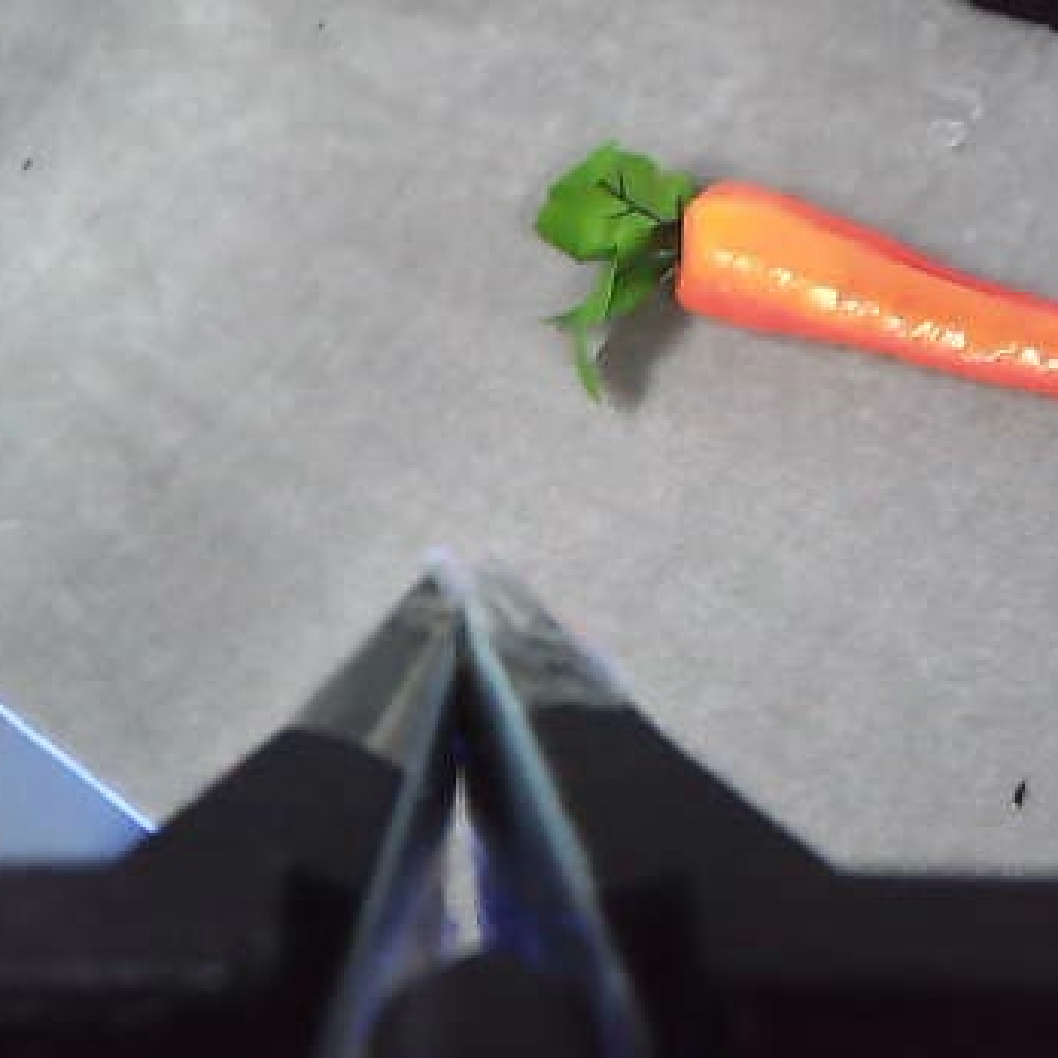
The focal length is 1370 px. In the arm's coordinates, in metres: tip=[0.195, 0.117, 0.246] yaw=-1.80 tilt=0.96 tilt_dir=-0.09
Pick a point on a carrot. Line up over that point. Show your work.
Carrot: pixel (761, 262)
Spot straight below the gripper: (643, 980)
Gap right in the image ≈ 0.047 m
Gap up in the image ≈ 0.176 m
Image right, in the arm's axes = (cos(yaw), sin(yaw)) = (cos(-1.80), sin(-1.80)) = (-0.227, -0.974)
Image up, in the arm's axes = (-sin(yaw), cos(yaw)) = (0.974, -0.227)
Move = gap right · image right + gap up · image up = 0.047 · (-0.227, -0.974) + 0.176 · (0.974, -0.227) = (0.161, -0.086) m
Target = tip + move = (0.195, 0.117) + (0.161, -0.086) = (0.356, 0.031) m
Length of the move = √(0.161² + (-0.086)²) = 0.183 m
Lined up already (within 0.02 m)? 0.183 ≥ 0.02, so no
